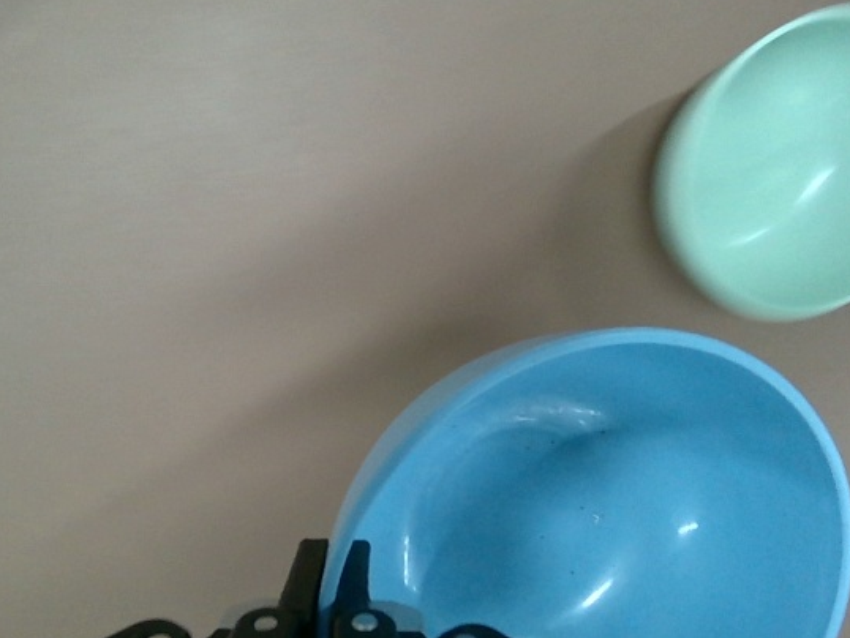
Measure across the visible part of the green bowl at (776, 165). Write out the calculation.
Actual size ~ 12.5 cm
Opposite edges: (761, 40), (761, 318)
Size in pixels = 318 - 40 = 278 px
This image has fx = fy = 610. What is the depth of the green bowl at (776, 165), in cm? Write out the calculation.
Depth = focal length * actual size / size in pixels = 610 * 12.5 / 278 = 27.4 cm
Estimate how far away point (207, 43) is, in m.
0.28
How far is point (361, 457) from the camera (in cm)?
35.0
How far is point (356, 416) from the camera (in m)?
0.34
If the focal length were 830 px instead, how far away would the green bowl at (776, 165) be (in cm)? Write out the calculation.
Depth = focal length * actual size / size in pixels = 830 * 12.5 / 278 = 37.3 cm
